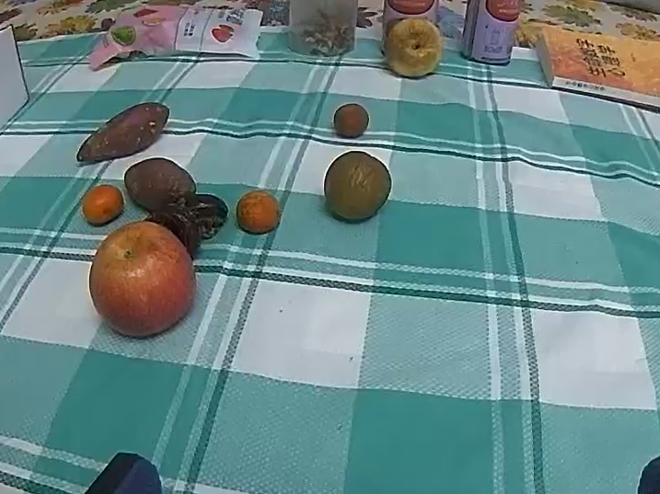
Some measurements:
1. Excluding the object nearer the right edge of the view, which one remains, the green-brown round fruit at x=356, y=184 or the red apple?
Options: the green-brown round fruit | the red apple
the red apple
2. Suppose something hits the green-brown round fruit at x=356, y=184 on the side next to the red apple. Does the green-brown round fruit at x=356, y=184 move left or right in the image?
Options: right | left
right
